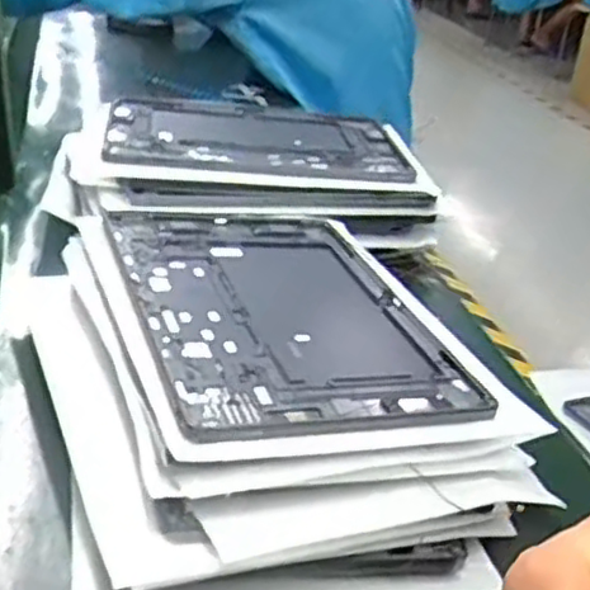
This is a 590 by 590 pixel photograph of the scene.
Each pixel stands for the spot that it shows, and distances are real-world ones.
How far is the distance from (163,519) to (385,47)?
0.903 m

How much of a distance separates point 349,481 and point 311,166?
0.363 meters

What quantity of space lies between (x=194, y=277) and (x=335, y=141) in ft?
0.914

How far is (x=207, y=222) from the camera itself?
0.590 metres

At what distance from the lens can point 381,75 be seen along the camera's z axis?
1145mm

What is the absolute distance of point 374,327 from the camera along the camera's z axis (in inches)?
19.83

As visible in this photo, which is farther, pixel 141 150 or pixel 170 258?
pixel 141 150

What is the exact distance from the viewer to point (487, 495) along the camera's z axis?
0.407 m

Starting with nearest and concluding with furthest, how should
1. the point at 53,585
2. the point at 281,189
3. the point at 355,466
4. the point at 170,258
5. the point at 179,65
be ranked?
1. the point at 53,585
2. the point at 355,466
3. the point at 170,258
4. the point at 281,189
5. the point at 179,65

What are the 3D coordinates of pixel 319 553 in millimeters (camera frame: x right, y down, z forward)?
(11, 119, 372)

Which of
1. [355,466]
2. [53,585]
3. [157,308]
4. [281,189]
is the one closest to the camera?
[53,585]

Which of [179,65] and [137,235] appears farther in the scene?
[179,65]

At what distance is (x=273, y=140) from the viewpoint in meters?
0.734

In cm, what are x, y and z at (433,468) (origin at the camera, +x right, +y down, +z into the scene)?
(6.8, 8.5, 40.0)

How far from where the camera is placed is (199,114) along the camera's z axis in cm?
77.6

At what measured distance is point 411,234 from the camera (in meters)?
0.676

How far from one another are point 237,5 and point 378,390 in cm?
77.3

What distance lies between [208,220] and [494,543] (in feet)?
0.996

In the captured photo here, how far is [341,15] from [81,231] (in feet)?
2.135

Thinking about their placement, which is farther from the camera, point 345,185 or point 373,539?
point 345,185

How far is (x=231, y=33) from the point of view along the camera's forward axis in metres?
1.127

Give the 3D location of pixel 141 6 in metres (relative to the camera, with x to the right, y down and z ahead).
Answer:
(-0.188, -0.353, 1.063)

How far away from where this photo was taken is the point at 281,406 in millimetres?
405
